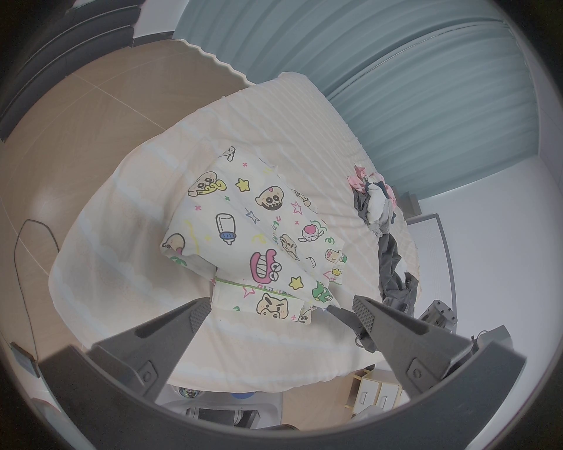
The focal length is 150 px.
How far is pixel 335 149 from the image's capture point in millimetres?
622

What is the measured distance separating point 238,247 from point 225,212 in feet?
0.143

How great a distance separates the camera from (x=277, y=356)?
0.204 metres

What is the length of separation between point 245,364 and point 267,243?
0.183 m

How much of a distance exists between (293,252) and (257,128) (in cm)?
30.6

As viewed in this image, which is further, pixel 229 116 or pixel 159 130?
pixel 159 130

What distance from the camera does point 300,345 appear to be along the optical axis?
239 mm

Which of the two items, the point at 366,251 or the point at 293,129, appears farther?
the point at 366,251

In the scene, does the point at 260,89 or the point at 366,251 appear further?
the point at 366,251

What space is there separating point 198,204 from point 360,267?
510 millimetres

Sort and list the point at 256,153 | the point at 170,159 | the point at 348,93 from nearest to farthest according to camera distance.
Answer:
the point at 170,159, the point at 256,153, the point at 348,93

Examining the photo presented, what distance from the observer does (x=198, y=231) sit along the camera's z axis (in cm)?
15.7

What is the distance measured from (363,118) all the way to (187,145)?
1.518m

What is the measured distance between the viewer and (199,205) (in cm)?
16.5

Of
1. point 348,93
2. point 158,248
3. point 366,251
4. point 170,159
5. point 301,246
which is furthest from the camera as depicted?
point 348,93

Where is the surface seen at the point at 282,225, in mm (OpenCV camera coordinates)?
(2, 1, 256)

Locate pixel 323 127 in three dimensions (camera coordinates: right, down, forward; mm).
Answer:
(194, -453, 617)

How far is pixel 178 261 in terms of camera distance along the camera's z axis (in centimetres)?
16.0

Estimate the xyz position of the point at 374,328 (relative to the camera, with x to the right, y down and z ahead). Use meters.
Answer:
(0.052, 0.057, 0.066)

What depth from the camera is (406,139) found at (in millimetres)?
1101

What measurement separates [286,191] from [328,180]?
27.2 centimetres

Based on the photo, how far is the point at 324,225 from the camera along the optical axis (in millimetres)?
300

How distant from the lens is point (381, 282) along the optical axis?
0.568 m
